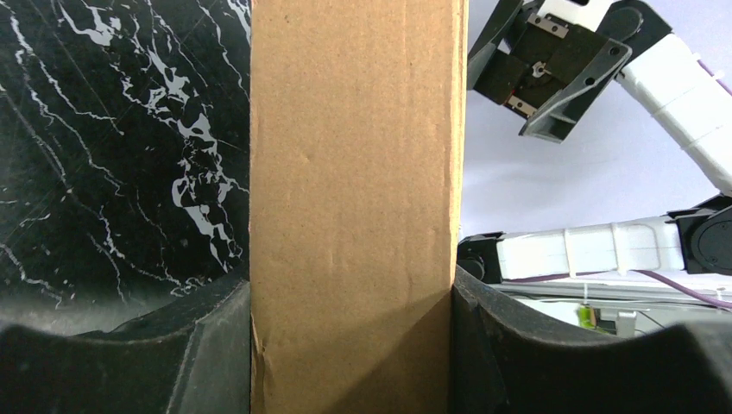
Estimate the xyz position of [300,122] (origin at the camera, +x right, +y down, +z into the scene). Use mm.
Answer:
(-16, -24, 100)

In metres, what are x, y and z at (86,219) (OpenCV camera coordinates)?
(-0.159, 0.005, 0.216)

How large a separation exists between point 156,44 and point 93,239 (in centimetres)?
13.9

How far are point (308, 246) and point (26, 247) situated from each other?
183mm

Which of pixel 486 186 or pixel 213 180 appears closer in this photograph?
pixel 213 180

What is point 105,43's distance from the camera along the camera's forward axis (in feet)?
0.751

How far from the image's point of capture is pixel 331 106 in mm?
100

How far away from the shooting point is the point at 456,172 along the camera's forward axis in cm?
10.1

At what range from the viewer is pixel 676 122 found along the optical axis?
0.401 metres

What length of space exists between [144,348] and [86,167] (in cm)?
20.0

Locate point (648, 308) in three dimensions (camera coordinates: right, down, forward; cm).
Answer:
(56.6, 19.1, 72.0)

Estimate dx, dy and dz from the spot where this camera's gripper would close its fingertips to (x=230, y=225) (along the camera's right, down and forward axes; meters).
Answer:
(-0.103, -0.006, 0.154)

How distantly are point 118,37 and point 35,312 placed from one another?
17.1 cm

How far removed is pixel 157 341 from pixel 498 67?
0.428 meters

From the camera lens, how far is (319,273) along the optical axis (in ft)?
0.334

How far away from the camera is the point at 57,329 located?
201mm

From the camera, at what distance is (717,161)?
38.8 centimetres

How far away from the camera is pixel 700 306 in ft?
2.199

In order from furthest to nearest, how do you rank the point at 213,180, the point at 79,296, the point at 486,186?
the point at 486,186 > the point at 213,180 > the point at 79,296

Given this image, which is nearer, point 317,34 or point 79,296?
point 317,34

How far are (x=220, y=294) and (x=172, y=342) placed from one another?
0.024m

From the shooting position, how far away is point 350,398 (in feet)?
0.341

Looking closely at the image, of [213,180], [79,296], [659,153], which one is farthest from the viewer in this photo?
[659,153]

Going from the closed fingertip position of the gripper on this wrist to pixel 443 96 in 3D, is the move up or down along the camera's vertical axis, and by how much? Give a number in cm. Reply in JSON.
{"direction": "up", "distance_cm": 4.8}

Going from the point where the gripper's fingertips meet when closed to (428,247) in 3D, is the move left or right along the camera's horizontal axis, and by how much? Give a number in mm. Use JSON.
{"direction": "right", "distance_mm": 21}

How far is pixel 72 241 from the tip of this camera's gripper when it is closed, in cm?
17.1

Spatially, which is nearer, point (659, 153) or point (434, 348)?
point (434, 348)
